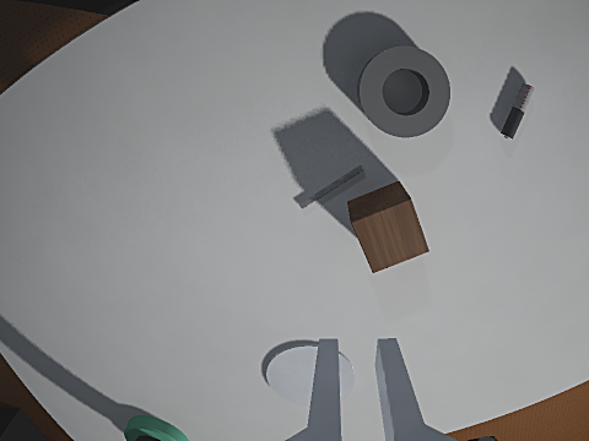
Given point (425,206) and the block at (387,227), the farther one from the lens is point (425,206).
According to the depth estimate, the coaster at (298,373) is 34.3 cm from the camera.
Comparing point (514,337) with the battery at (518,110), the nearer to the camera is the battery at (518,110).
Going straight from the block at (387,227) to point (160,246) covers 19.1 cm.
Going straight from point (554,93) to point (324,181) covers 19.9 cm.
